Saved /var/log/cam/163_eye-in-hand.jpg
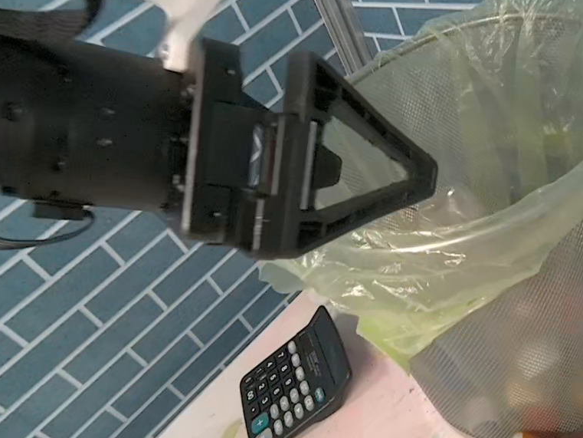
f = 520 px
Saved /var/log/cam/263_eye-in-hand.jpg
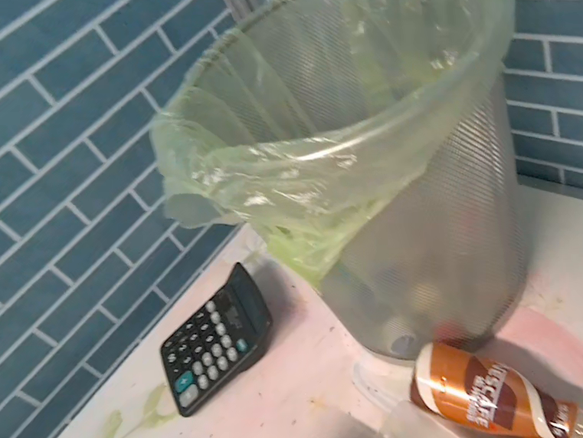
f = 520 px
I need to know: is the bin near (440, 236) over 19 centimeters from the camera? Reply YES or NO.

YES.

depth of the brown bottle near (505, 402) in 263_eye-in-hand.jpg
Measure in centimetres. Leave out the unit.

39.0

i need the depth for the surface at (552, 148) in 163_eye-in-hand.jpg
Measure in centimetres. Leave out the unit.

44.3

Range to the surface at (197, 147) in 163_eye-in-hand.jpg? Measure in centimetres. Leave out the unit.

18.4

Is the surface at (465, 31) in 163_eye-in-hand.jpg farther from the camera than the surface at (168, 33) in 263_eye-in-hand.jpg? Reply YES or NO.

NO.

